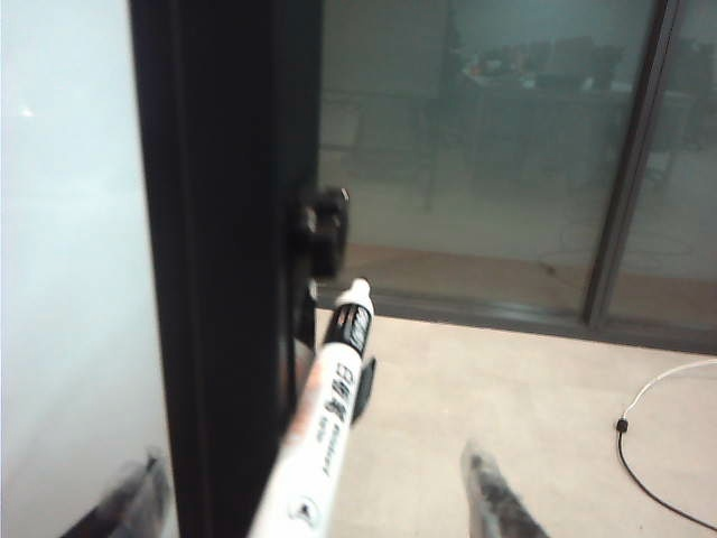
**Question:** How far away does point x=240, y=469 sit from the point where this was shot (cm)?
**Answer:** 12.7

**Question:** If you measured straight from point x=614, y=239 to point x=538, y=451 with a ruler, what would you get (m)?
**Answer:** 0.804

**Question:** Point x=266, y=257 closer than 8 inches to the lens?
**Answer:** Yes

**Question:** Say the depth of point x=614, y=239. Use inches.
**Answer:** 70.0

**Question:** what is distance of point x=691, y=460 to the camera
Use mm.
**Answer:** 1428

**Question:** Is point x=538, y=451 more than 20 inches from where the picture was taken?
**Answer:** Yes

